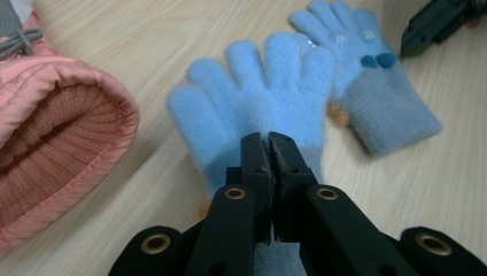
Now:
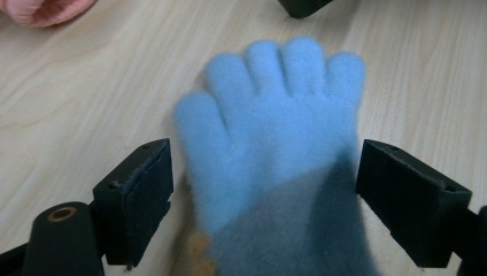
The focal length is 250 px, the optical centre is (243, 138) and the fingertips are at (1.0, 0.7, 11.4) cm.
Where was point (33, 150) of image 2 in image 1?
[186, 32]
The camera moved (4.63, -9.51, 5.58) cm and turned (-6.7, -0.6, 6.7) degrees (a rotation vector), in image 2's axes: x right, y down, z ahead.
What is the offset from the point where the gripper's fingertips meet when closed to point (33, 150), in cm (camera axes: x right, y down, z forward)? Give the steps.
Same point in image 1: (186, 32)
Lens distortion: small
Corrected for the turn = (186, 32) rotated by (6.7, 0.6, -6.7) degrees = (171, 4)
Parallax in y = 4 - 150 = -146 px
Pixels from centre = 4 - 138 = -134 px
Depth = (focal length * move down - pixels from centre * move ahead) / parallax = (250 * (-9.51) - (-134) * 5.58) / (-146) = (-2377.5 - (-747.72)) / (-146) = -1629.78 / (-146) = 11.2 cm
Right of the camera = (x - centre x) * depth / focal length = (33 - 243) * 11.2 / 250 = -9.4 cm
Down from the camera = (y - centre y) * depth / focal length = (150 - 138) * 11.2 / 250 = 0.5 cm
Offset = (right, down, depth) - fingertips = (-9.4, 0.5, 11.2) - (1.0, 0.7, 11.4) = (-10.4, -0.2, -0.2) cm
Between the fingers? no
